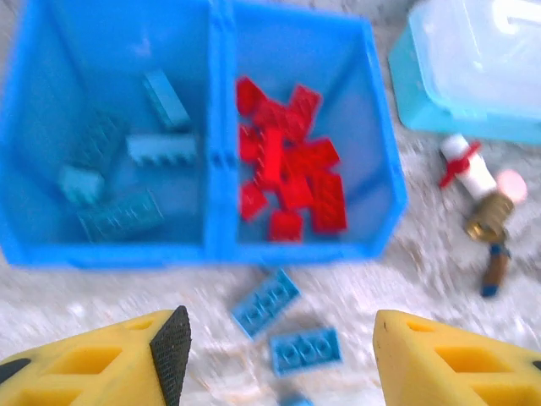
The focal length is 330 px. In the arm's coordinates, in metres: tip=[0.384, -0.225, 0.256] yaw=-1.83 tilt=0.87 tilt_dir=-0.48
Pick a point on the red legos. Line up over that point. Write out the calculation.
Red legos: pixel (287, 173)
Where the gripper would land: (214, 338)
Offset right in the image ≈ 0.064 m
Offset up in the image ≈ 0.165 m
Image right, in the arm's axes = (cos(yaw), sin(yaw)) = (cos(-1.83), sin(-1.83)) = (-0.256, -0.967)
Image up, in the arm's axes = (-sin(yaw), cos(yaw)) = (0.967, -0.256)
Move = offset right × image right + offset up × image up = 0.064 × (-0.256, -0.967) + 0.165 × (0.967, -0.256) = (0.143, -0.104) m
New position = tip + move = (0.384, -0.225) + (0.143, -0.104) = (0.527, -0.329) m
Length of the move = √(0.143² + (-0.104)²) = 0.177 m
Lined up before moving (within 0.02 m)? 0.177 ≥ 0.02, so no
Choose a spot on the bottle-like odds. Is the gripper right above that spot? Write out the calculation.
Bottle-like odds: pixel (478, 177)
Where the gripper would land: (214, 338)
Offset right in the image ≈ 0.309 m
Offset up in the image ≈ 0.188 m
Image right, in the arm's axes = (cos(yaw), sin(yaw)) = (cos(-1.83), sin(-1.83)) = (-0.256, -0.967)
Image up, in the arm's axes = (-sin(yaw), cos(yaw)) = (0.967, -0.256)
Move = offset right × image right + offset up × image up = 0.309 × (-0.256, -0.967) + 0.188 × (0.967, -0.256) = (0.103, -0.347) m
New position = tip + move = (0.384, -0.225) + (0.103, -0.347) = (0.487, -0.572) m
Length of the move = √(0.103² + (-0.347)²) = 0.362 m
Lined up (within 0.02 m)? 0.362 ≥ 0.02, so no
